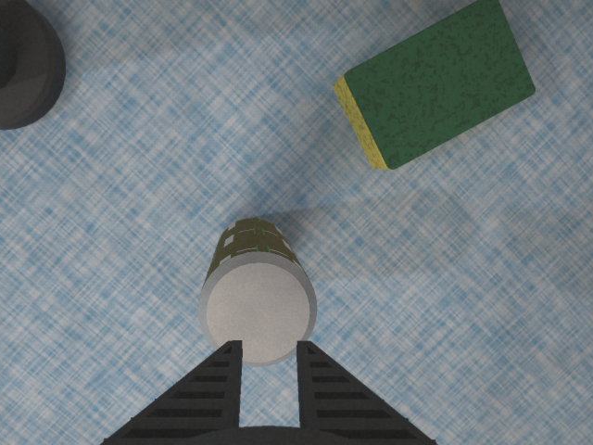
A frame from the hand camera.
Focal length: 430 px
The 3D distance between the sponge at x=435, y=85 and the spot at pixel x=441, y=87 comes to 0.004 metres.
For the can at x=257, y=294 versus the spot at pixel x=398, y=16, the deeper object is the spot at pixel x=398, y=16.
Along the camera's viewing axis, the spot at pixel x=577, y=353 is 0.360 metres out.
The spot at pixel x=42, y=438 lies at roughly 0.314 metres from the camera.
